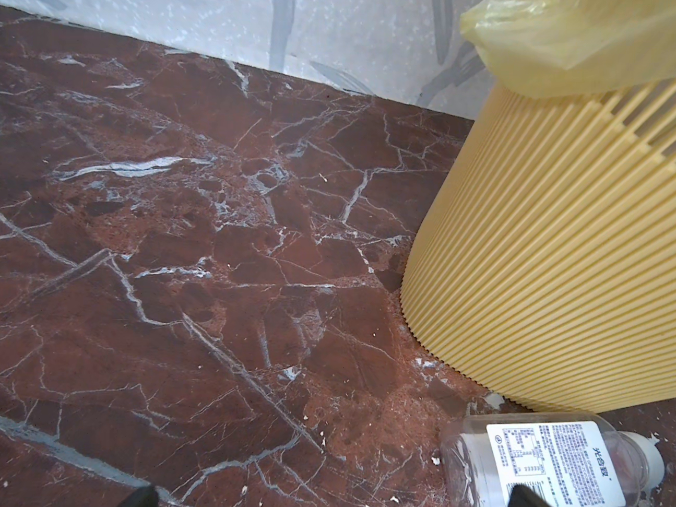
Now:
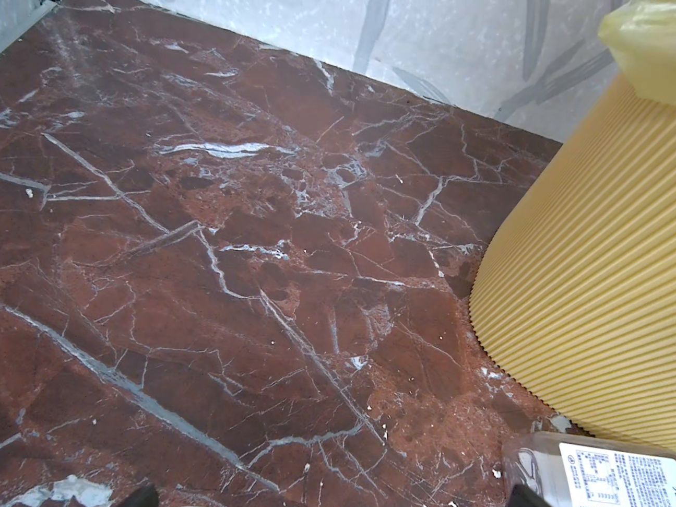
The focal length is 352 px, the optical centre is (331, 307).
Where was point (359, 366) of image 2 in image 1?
[292, 376]
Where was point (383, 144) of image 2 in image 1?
[305, 143]
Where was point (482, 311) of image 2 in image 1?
[411, 302]
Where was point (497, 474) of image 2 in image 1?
[436, 461]
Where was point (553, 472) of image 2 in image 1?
[482, 454]
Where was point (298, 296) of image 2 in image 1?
[224, 314]
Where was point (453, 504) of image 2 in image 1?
[395, 498]
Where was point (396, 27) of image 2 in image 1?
[306, 20]
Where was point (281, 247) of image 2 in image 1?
[202, 265]
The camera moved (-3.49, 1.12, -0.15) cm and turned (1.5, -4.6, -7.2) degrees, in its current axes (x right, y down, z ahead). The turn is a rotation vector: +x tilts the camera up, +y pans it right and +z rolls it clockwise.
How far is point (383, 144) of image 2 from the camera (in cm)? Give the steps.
In image 1: (305, 143)
Lens distortion: small, but non-square pixels can throw off triangulation
Estimated depth ≈ 39.1 cm
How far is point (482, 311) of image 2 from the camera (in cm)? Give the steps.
In image 1: (411, 302)
Lens distortion: small
Without the rotation = (411, 302) rotated by (-1.5, 4.6, 7.2) degrees = (441, 323)
Shift in x = 441 − 482 = -41 px
Pixels from centre = 441 − 331 = 110 px
Depth = (focal length × move right − pixels from centre × move ahead) / shift = (352 × (-3.49) − 110 × (-0.15)) / (-41) = (-1228.48 − (-16.5)) / (-41) = -1211.98 / (-41) = 29.6 cm
